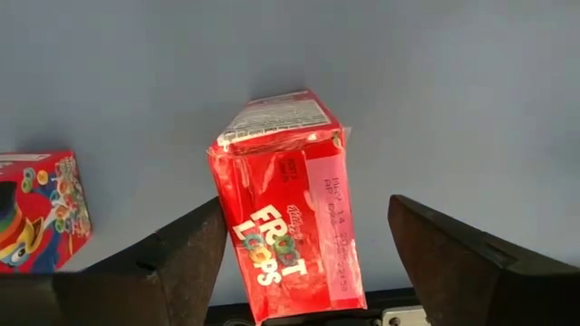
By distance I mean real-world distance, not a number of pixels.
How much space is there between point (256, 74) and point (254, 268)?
0.135 metres

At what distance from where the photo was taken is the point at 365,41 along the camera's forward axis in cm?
19.2

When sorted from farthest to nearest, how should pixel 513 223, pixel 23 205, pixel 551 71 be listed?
pixel 513 223, pixel 551 71, pixel 23 205

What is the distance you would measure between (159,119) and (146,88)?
0.022 meters

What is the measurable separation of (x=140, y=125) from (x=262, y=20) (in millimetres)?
110

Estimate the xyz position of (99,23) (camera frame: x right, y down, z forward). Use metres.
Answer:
(-0.120, -0.089, 0.187)

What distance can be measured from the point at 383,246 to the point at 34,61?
28.3cm

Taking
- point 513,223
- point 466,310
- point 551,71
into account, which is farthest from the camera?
point 513,223

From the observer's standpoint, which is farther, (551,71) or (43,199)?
(551,71)

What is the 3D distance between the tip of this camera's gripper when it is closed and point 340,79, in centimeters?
11.9

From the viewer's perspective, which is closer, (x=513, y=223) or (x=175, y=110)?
(x=175, y=110)

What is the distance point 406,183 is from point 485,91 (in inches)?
3.24

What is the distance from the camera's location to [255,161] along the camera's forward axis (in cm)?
9.1

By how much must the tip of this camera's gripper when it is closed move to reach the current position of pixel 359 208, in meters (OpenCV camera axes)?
(0.045, 0.017, 0.118)

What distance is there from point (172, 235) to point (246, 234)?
1.15 inches

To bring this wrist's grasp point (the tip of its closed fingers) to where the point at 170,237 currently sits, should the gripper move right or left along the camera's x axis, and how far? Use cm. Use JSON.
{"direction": "left", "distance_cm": 3.9}

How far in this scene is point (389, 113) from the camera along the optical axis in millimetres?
206

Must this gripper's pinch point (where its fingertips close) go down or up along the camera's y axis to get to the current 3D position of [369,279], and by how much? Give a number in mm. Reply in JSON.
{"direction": "down", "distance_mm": 80}

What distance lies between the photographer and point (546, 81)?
200 millimetres

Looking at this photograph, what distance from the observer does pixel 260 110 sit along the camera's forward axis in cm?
13.8

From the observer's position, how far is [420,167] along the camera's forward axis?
21.8cm

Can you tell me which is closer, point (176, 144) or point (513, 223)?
point (176, 144)

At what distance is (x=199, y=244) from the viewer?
78 mm

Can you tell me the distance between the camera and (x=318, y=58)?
0.195 m

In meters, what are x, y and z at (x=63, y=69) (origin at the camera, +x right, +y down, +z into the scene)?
(-0.149, -0.062, 0.195)

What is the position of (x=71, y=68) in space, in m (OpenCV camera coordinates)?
(-0.144, -0.062, 0.195)

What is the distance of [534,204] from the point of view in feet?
0.746
